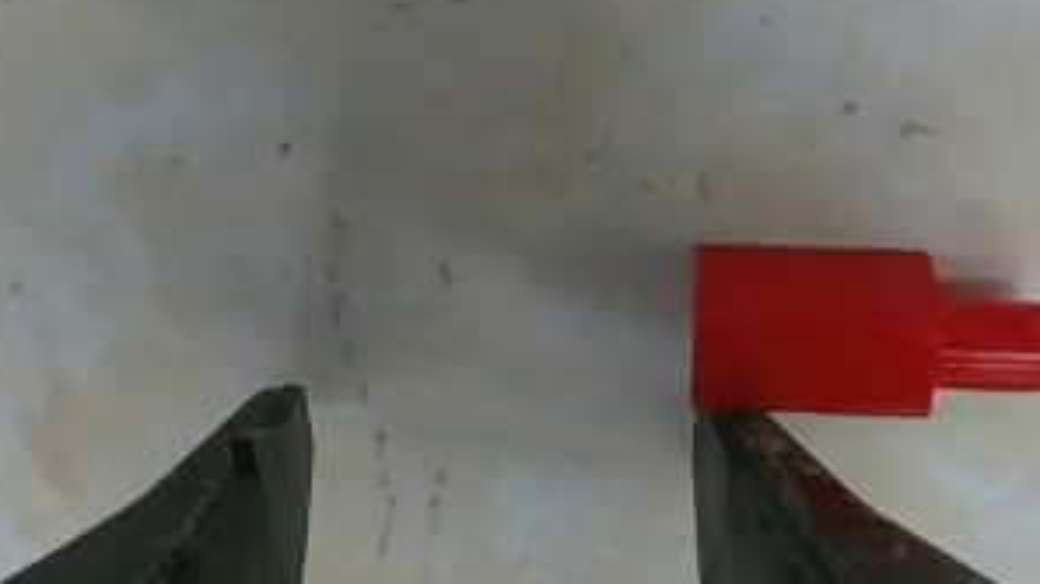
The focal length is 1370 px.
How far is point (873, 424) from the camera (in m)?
0.147
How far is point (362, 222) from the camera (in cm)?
14.1
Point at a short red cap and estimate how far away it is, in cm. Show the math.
Pixel: (796, 326)
Opposite edges: (871, 415), (875, 251)
Apparent size = √((875 - 871)² + (415 - 251)²) = 164 px
True size ≈ 1.6 cm
Distance = focal length · true size / apparent size = 1370 · 1.6 / 164 = 13.4 cm
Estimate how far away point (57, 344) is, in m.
0.156
